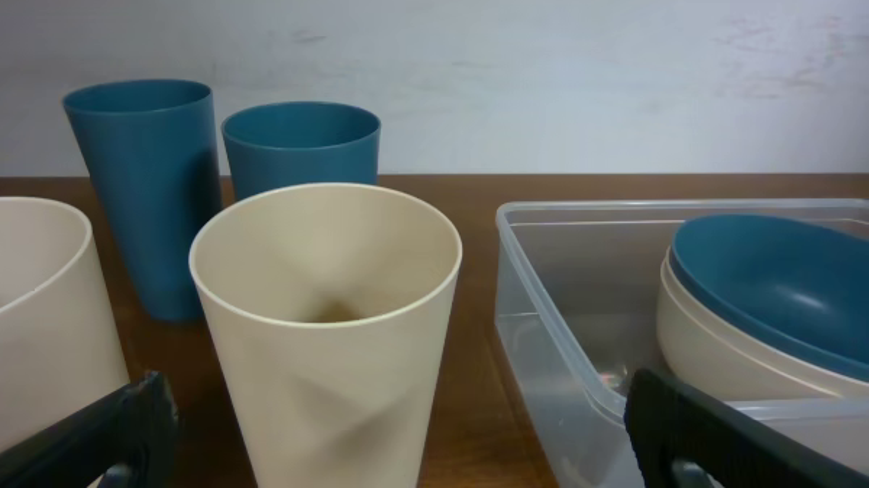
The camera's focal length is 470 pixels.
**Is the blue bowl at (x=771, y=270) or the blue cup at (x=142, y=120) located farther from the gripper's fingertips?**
blue bowl

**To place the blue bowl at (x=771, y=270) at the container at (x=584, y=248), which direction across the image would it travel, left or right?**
left

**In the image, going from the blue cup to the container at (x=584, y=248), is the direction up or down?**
down

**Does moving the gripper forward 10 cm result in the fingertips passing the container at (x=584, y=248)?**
nope

